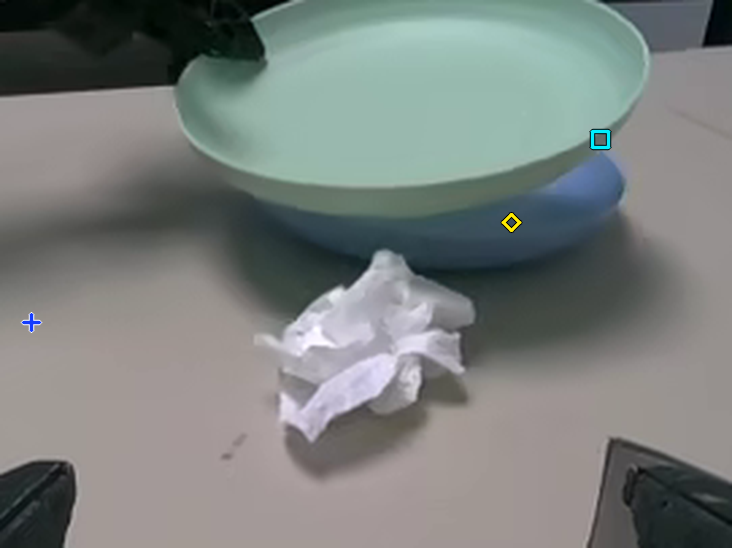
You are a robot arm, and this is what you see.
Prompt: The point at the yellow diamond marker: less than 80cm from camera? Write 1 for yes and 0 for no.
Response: 1

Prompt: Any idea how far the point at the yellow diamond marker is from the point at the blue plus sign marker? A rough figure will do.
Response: ~20cm

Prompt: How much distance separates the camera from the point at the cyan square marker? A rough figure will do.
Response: The depth is 42cm.

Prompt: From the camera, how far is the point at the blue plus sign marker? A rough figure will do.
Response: Roughly 40cm.

